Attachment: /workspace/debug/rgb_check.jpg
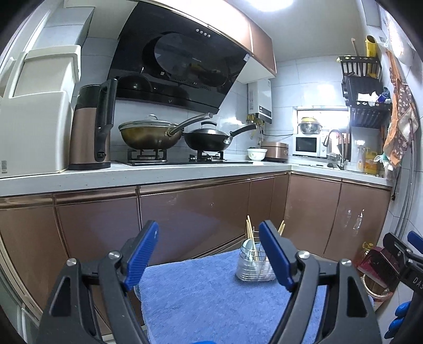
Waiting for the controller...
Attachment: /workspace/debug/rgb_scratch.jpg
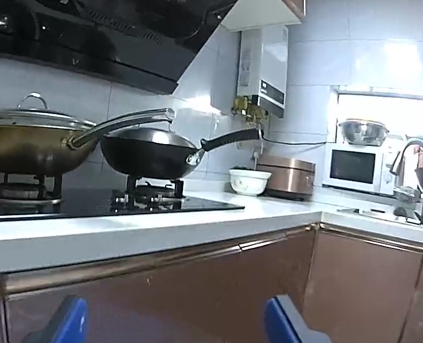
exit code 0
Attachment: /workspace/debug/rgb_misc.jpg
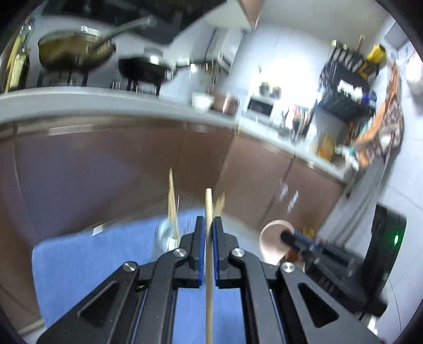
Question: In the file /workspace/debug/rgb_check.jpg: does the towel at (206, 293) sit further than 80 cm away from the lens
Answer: No

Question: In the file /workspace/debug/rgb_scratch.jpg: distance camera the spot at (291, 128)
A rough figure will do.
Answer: About 196 cm

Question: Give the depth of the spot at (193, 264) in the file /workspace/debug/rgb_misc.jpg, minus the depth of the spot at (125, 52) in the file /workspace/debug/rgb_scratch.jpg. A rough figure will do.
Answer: -94 cm

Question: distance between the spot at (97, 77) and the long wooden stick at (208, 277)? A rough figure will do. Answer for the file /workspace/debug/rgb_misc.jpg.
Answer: About 98 cm

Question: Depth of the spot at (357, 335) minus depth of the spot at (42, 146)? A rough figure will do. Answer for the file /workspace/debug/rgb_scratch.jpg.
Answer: About 55 cm

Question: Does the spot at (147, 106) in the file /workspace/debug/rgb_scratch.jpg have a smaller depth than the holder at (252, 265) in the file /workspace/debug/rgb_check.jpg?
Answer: No

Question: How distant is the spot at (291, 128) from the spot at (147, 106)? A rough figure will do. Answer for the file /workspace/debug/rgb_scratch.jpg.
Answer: About 99 cm

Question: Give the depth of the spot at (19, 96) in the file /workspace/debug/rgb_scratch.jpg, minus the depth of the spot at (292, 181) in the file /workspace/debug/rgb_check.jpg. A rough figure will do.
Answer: -36 cm

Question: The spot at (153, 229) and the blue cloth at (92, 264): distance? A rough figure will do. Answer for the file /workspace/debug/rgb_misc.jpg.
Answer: About 22 cm

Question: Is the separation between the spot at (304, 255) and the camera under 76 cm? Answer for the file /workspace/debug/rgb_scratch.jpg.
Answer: No

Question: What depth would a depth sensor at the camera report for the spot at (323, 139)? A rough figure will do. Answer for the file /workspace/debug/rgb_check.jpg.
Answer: About 136 cm

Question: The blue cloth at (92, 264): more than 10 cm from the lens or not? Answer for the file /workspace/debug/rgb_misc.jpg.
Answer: Yes

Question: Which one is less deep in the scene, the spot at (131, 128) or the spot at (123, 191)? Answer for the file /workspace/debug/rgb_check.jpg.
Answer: The spot at (123, 191)

